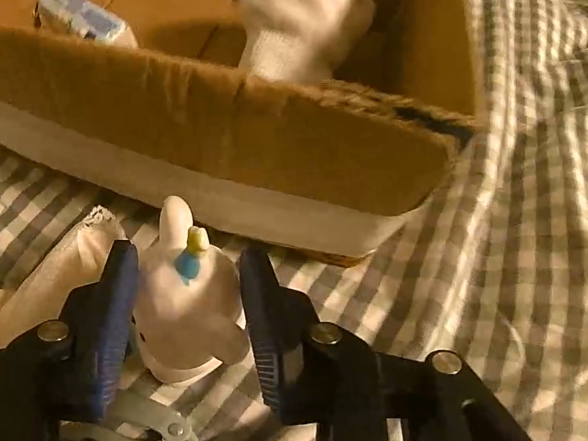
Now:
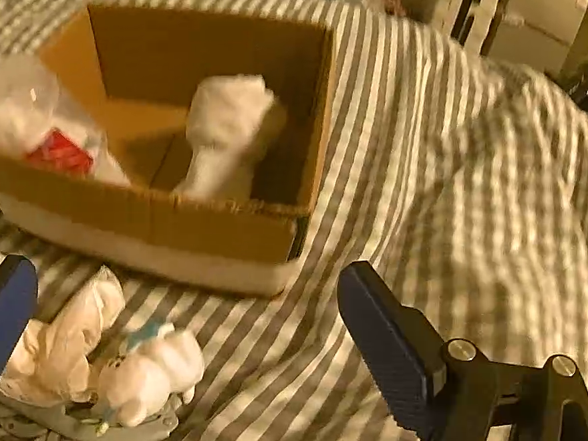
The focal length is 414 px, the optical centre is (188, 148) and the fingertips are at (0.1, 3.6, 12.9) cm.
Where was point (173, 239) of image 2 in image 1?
[225, 159]
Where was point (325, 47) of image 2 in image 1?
out of view
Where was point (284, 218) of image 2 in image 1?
[441, 131]
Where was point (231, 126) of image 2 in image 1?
[309, 3]
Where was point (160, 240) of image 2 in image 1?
[200, 160]
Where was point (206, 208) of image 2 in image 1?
[304, 97]
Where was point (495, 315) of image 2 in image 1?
out of view
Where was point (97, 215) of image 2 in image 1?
[99, 117]
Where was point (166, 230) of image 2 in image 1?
[214, 142]
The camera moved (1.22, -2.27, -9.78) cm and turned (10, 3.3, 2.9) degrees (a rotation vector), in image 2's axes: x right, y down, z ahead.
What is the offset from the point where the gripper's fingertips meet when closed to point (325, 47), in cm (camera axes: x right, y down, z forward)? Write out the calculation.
Match in image 1: out of view, so can't triangulate
Depth ~ 31.5 cm
Right of the camera ~ 11.1 cm
Down from the camera ~ -8.2 cm
Offset = (right, down, depth) - fingertips = (11.1, -8.2, 31.5) - (0.1, 3.6, 12.9) = (11.0, -11.8, 18.6) cm
Between the fingers? no
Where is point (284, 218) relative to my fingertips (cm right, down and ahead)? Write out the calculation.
Match in image 1: (441, 131)
Lens distortion: too large to triangulate
Depth ~ 19.2 cm
Right of the camera ~ 4.6 cm
Down from the camera ~ 3.3 cm
Offset = (right, down, depth) - fingertips = (4.6, 3.3, 19.2) - (0.1, 3.6, 12.9) = (4.5, -0.3, 6.3) cm
Between the fingers? no
